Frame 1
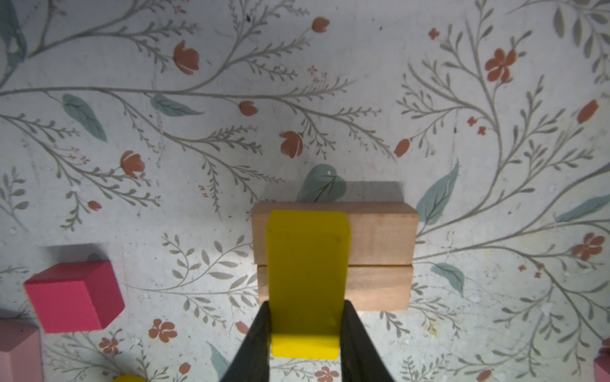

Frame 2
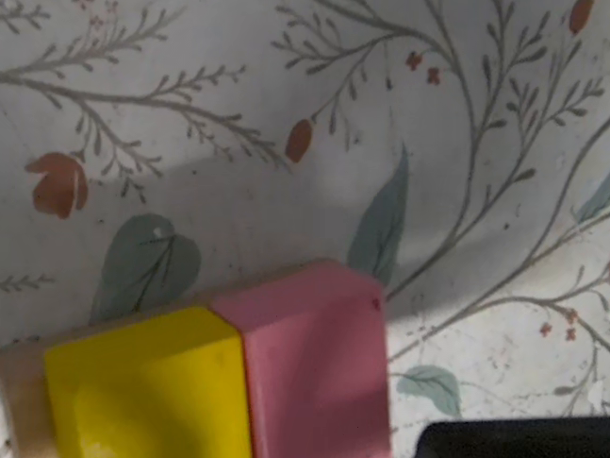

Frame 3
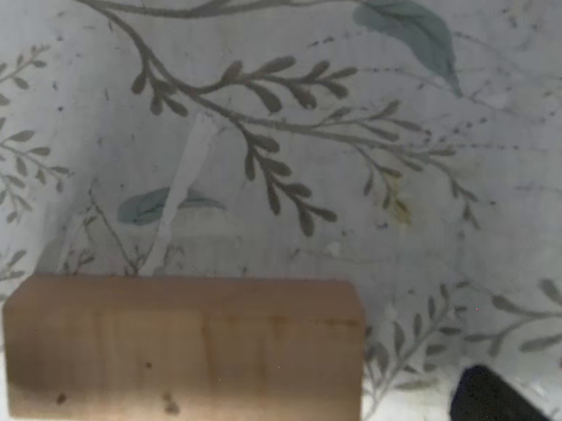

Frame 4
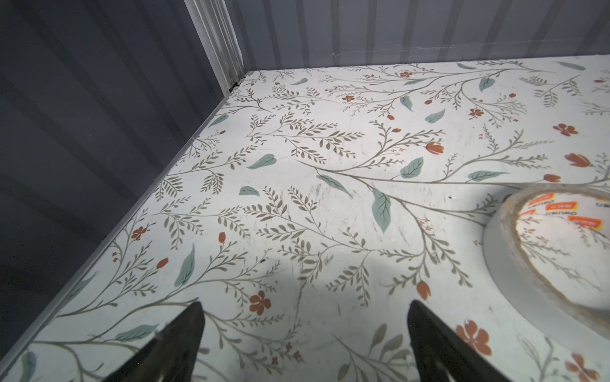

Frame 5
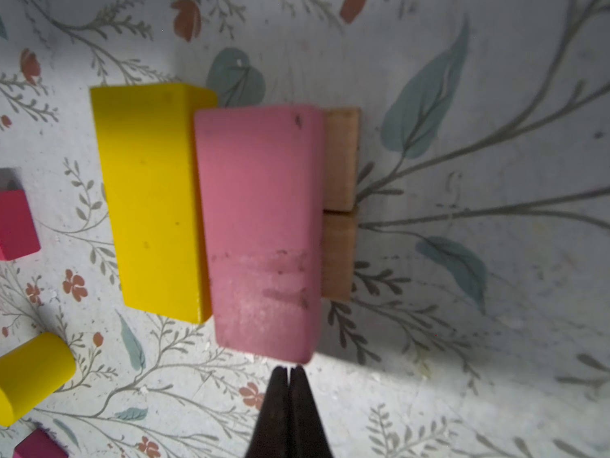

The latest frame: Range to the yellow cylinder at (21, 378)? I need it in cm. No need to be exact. Roughly 13 centimetres
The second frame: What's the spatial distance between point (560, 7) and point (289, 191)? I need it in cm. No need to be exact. Roughly 8 centimetres
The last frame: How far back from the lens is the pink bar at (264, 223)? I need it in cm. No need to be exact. Roughly 6 centimetres
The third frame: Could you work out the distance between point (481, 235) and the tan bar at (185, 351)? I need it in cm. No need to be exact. Roughly 7 centimetres
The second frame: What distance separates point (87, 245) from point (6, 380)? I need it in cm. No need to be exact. Roughly 3 centimetres
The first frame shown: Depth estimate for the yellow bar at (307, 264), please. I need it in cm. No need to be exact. Roughly 8 centimetres
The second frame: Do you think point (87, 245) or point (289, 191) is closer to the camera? Point (87, 245)
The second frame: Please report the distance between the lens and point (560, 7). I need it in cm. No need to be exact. Roughly 18 centimetres
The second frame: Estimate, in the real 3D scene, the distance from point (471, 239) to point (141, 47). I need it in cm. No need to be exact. Roughly 10 centimetres
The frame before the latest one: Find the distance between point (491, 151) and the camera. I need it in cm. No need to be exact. Roughly 20 centimetres
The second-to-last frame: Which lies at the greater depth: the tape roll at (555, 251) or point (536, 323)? The tape roll at (555, 251)
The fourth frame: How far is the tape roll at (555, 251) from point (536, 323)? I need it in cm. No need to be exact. Roughly 5 centimetres
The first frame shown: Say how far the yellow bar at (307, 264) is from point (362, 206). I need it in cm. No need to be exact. Roughly 4 centimetres
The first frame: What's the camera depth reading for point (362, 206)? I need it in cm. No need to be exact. Roughly 10 centimetres
